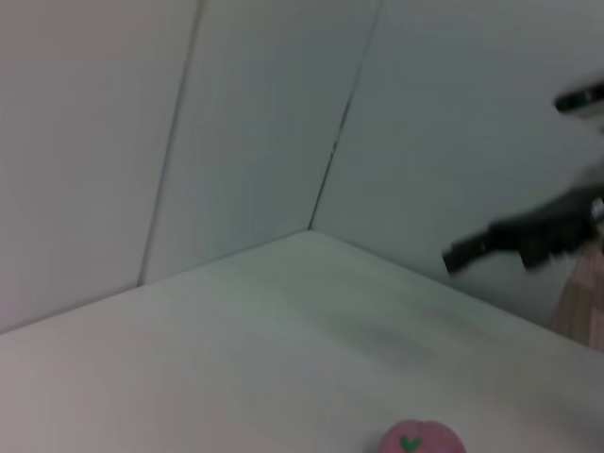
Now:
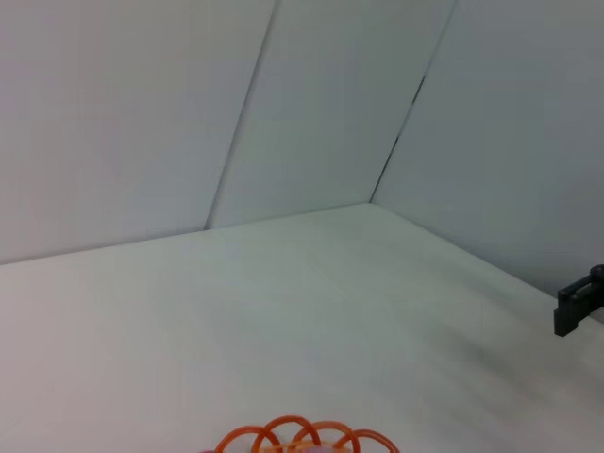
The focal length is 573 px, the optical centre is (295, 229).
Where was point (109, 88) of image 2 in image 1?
[15, 163]
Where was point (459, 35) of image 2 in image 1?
[375, 60]
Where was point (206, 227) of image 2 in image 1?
[139, 284]
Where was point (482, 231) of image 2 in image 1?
[419, 248]
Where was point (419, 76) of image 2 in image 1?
[342, 103]
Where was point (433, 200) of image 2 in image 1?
[369, 222]
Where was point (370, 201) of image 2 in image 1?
[309, 228]
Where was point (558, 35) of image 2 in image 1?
[469, 54]
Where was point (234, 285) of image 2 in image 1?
[172, 345]
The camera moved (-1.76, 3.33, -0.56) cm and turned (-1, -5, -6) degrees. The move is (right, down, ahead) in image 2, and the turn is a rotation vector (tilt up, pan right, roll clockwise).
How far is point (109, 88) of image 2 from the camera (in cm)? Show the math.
Same point in image 1: (15, 163)
Lens distortion: small
Without the rotation = (15, 163) rotated by (1, 5, 6) degrees = (82, 130)
Parallax in y = 130 − 88 = 42 px
Pixels from centre = 130 − 229 = -99 px
Depth = (focal length × move down − pixels from centre × move ahead) / parallax = (573 × 3.33 − (-99) × (-0.56)) / 42 = (1908.09 − 55.44) / 42 = 1852.65 / 42 = 44.1 cm
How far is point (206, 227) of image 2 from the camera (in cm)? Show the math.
Same point in image 1: (139, 284)
Lens distortion: small
Without the rotation = (139, 284) rotated by (1, 5, 6) degrees = (187, 259)
Parallax in y = 259 − 227 = 32 px
Pixels from centre = 259 − 229 = 30 px
Depth = (focal length × move down − pixels from centre × move ahead) / parallax = (573 × 3.33 − 30 × (-0.56)) / 32 = (1908.09 − (-16.8)) / 32 = 1924.89 / 32 = 60.2 cm
